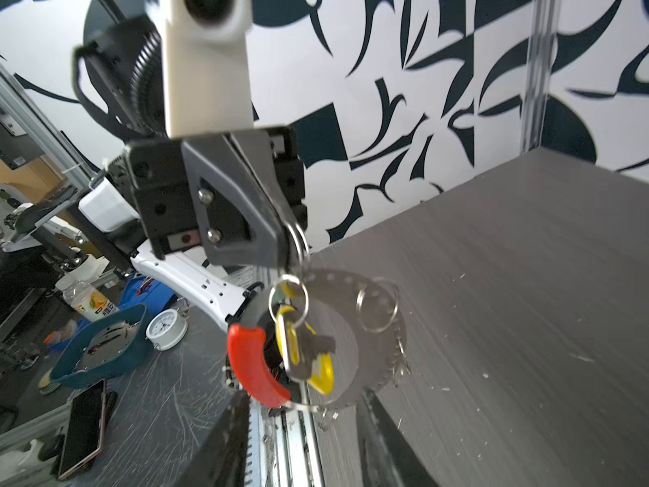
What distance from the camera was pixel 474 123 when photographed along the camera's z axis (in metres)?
0.731

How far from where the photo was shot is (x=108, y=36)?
16.1 cm

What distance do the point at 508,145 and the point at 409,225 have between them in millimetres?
374

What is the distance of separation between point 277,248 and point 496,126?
2.779 feet

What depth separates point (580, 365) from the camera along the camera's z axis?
14.90 inches

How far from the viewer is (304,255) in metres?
0.106

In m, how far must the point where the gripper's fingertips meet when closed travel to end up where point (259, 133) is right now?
0.124

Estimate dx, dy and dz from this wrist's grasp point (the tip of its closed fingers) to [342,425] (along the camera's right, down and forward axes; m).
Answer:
(0.033, 0.205, 0.315)

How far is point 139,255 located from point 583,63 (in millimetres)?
926

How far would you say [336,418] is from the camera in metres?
0.418

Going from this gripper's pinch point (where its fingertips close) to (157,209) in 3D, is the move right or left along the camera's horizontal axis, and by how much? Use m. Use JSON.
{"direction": "left", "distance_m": 0.088}

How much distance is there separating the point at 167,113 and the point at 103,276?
120.8cm

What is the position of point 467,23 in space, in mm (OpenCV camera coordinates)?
(300, -437, 609)

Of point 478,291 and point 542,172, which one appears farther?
point 542,172

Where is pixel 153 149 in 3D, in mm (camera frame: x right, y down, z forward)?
(-84, -43, 128)

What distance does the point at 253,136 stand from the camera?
143mm

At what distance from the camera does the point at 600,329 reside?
0.401 meters

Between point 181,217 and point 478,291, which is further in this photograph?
point 478,291

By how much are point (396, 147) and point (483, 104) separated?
23.0cm

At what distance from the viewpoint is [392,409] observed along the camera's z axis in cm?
40.5

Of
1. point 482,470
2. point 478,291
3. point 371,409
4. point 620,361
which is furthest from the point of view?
point 478,291

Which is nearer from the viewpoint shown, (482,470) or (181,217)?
(181,217)

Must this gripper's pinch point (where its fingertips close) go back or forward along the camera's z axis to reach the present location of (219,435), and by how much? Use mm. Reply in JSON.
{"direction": "back", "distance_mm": 22}

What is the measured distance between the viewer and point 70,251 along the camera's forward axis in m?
0.997

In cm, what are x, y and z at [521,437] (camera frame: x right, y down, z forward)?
(23.4, 21.7, 34.3)

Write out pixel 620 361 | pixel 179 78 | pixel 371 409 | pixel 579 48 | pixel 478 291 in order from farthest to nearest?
pixel 579 48 → pixel 478 291 → pixel 620 361 → pixel 179 78 → pixel 371 409

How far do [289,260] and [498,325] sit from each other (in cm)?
45.7
